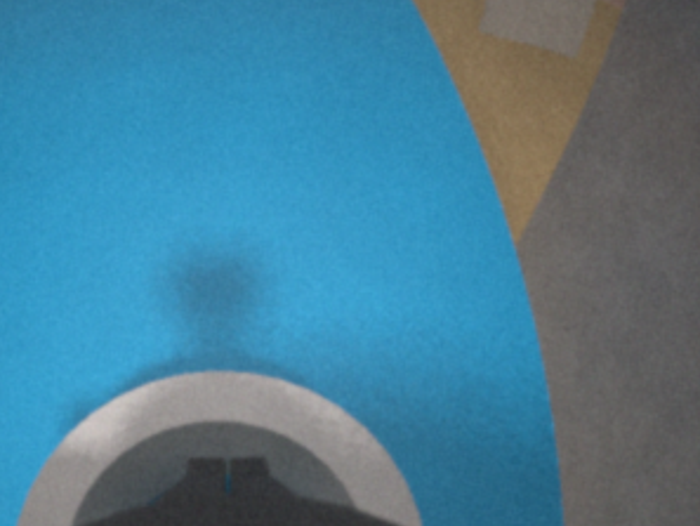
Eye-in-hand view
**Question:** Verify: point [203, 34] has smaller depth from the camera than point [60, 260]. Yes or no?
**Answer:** No.

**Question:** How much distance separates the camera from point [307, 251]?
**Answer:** Approx. 23.4 cm.

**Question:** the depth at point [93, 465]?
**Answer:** Approx. 10.9 cm.

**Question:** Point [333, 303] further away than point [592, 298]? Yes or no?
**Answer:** No.

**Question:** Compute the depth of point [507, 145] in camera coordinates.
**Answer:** Approx. 168.2 cm.

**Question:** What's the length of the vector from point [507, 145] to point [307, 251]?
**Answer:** Approx. 161.1 cm.

